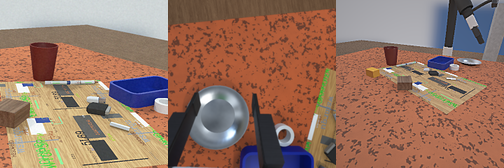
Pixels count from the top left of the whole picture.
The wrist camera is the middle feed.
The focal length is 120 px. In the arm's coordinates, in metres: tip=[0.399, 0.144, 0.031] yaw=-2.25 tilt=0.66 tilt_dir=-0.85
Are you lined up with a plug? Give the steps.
Plug: at (334, 153)
Going straight down, the gripper lands at: (224, 95)
Offset right in the image ≈ 0.276 m
Offset up in the image ≈ -0.142 m
Image right, in the arm's axes = (cos(yaw), sin(yaw)) = (cos(-2.25), sin(-2.25)) = (-0.628, -0.778)
Image up, in the arm's axes = (-sin(yaw), cos(yaw)) = (0.778, -0.628)
Move = offset right × image right + offset up × image up = 0.276 × (-0.628, -0.778) + (-0.142) × (0.778, -0.628) = (-0.284, -0.126) m
New position = tip + move = (0.399, 0.144) + (-0.284, -0.126) = (0.115, 0.018) m
Length of the move = √((-0.284)² + (-0.126)²) = 0.311 m
Lined up (within 0.02 m)? 0.311 ≥ 0.02, so no
